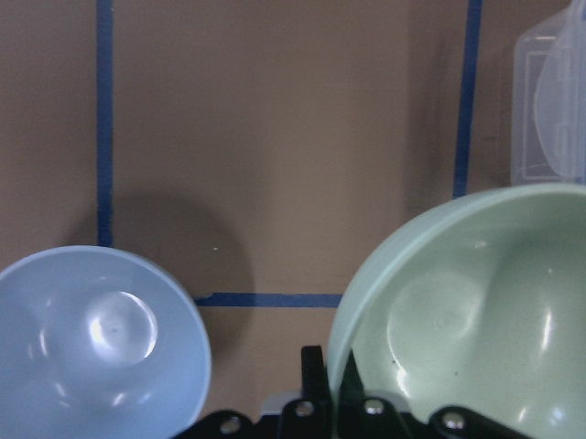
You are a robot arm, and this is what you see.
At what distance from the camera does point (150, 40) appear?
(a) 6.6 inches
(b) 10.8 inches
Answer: b
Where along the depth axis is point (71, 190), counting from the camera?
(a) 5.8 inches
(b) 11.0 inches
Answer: b
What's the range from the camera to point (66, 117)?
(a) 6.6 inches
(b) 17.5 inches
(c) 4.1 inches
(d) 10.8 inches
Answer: d
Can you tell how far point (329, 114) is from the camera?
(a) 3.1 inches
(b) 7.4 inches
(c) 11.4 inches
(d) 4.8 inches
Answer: c
